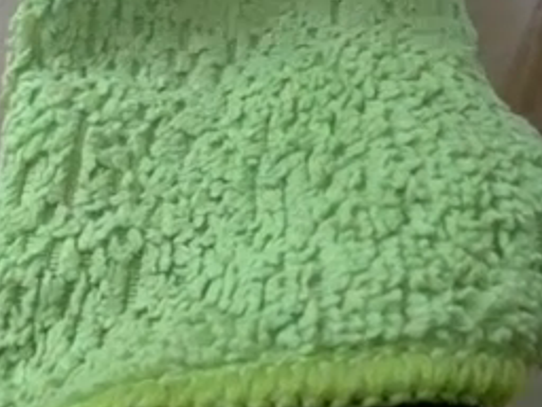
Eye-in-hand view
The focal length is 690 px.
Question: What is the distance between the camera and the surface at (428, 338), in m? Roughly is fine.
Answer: 0.08 metres

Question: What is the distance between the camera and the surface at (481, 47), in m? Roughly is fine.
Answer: 0.14 metres

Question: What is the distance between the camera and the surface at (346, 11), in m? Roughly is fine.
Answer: 0.12 metres

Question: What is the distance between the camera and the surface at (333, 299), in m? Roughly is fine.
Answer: 0.09 metres

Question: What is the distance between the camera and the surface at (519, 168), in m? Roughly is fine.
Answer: 0.10 metres

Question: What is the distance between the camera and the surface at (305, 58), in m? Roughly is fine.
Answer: 0.12 metres

